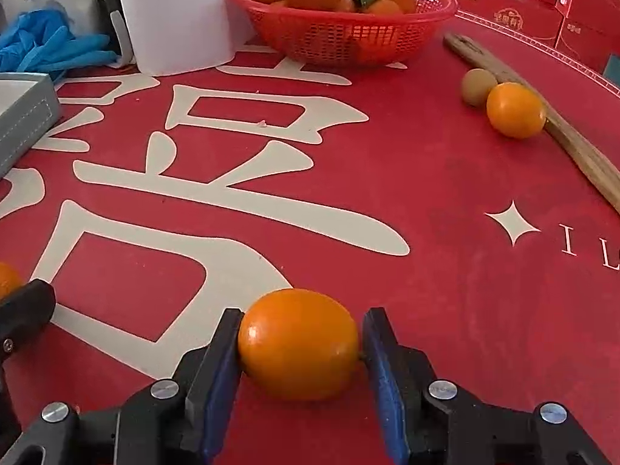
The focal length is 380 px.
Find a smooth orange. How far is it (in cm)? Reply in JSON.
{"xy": [297, 342], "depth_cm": 9.5}
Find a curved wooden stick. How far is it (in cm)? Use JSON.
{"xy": [605, 171], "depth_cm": 17.1}
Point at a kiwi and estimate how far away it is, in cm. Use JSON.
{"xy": [478, 86], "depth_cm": 20.5}
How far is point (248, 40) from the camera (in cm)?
27.7
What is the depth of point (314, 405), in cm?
11.1
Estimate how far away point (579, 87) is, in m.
0.258
